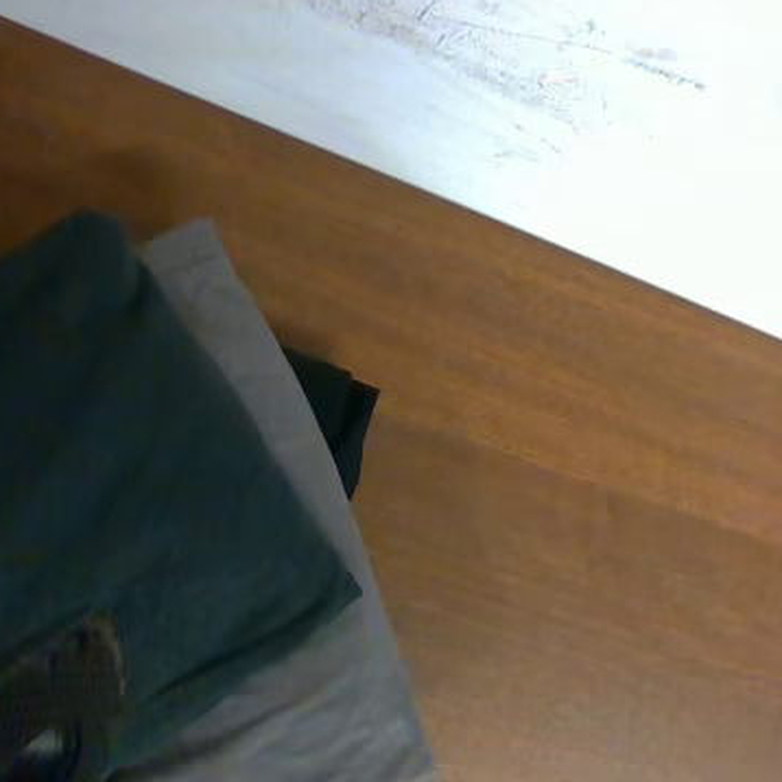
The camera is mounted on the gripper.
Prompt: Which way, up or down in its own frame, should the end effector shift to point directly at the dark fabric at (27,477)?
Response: It's down in the gripper's frame.

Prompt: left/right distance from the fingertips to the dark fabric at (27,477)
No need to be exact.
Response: My estimate is 15 cm left.

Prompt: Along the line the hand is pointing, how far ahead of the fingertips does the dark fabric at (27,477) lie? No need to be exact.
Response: The dark fabric at (27,477) is 13 cm ahead.

